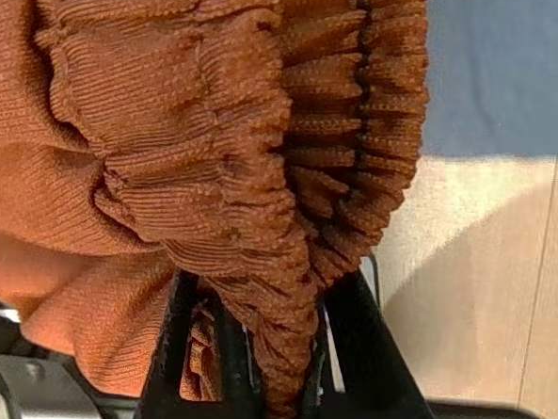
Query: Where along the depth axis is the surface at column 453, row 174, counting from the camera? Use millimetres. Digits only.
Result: 783
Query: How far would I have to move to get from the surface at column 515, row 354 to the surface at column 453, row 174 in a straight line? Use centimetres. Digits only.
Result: 28.4
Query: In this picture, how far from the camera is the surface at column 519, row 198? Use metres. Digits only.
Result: 0.787
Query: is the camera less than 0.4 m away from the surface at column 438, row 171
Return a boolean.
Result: false
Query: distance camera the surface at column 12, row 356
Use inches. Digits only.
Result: 15.0
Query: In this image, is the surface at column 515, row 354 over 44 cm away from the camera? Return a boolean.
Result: true
